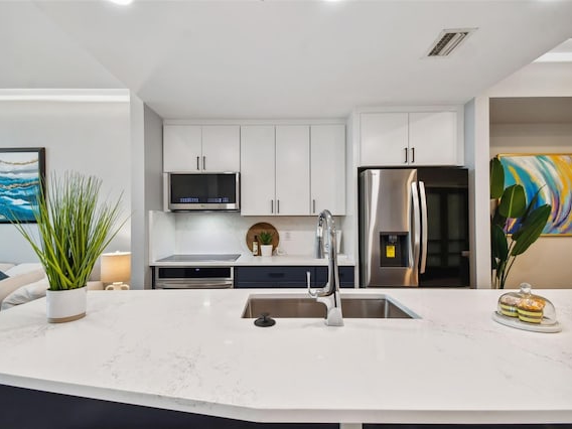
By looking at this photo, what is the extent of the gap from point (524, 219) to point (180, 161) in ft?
11.8

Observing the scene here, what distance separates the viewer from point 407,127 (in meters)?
2.79

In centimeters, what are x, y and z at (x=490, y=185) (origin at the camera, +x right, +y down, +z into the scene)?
(197, -28, 288)

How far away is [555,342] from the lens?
0.93m

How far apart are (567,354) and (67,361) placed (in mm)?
1389

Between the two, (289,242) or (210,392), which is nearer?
(210,392)

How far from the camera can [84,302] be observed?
3.62ft

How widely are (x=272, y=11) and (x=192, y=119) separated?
1782 millimetres

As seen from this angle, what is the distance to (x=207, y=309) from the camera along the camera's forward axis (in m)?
1.22

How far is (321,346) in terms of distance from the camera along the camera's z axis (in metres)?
0.87

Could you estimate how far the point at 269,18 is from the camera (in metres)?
1.48

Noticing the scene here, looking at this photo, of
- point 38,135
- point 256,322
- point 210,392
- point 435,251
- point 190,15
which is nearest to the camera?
point 210,392

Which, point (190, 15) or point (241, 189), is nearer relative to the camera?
point (190, 15)

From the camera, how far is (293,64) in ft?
6.39

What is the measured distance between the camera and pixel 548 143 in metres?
3.27

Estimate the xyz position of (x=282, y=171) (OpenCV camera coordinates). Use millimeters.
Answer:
(-44, -449, 3019)

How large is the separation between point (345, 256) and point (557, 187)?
2.35 m

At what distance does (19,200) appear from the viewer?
329 cm

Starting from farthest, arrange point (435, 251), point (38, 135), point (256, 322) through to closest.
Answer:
point (38, 135) → point (435, 251) → point (256, 322)

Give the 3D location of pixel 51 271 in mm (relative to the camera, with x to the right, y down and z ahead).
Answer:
(-860, 208, 1012)

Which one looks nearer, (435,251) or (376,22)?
(376,22)

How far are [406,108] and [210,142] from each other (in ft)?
6.38

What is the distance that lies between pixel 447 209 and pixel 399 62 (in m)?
1.35
